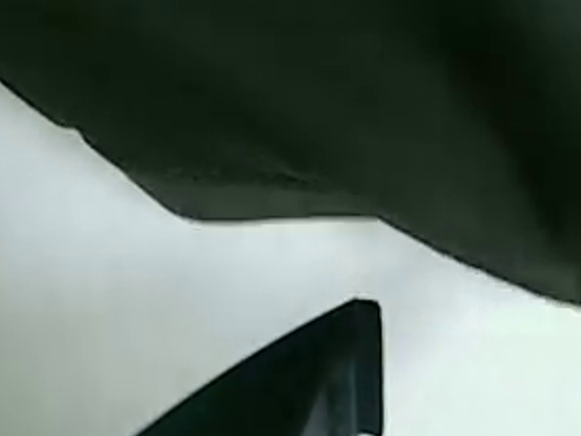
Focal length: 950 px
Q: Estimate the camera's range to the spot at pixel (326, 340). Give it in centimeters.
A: The spot at pixel (326, 340) sits about 12.7 centimeters away.
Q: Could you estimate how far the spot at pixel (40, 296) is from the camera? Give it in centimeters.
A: The spot at pixel (40, 296) sits about 18.1 centimeters away.
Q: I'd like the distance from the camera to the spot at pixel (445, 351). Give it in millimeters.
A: The camera is 173 millimeters from the spot at pixel (445, 351).
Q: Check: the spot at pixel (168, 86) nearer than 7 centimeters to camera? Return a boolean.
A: false
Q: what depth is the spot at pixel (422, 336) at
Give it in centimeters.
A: Around 17.3 centimeters.
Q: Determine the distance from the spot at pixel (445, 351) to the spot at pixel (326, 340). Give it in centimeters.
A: Best guess: 5.3 centimeters.
